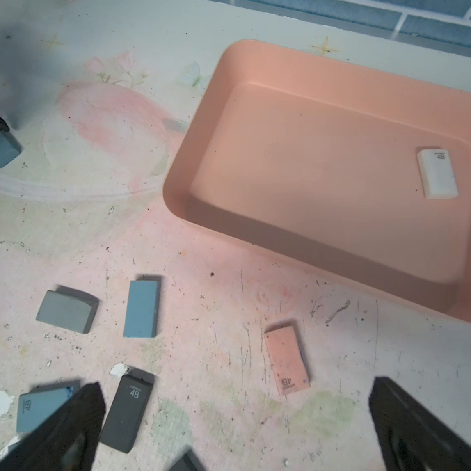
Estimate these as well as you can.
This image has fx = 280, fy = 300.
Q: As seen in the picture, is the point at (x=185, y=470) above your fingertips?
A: No
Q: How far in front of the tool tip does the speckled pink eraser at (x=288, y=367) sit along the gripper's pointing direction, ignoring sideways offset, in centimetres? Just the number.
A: 8.8
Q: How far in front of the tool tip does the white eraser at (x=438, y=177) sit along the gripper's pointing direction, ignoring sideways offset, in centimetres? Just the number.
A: 19.3
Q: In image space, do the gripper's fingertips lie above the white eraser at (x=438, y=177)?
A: No
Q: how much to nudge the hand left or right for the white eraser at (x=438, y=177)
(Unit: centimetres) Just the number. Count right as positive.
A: 19.4
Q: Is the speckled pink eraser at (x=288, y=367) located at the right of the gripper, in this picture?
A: Yes
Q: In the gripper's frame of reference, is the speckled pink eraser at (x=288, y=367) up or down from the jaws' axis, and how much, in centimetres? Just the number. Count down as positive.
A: 9.7
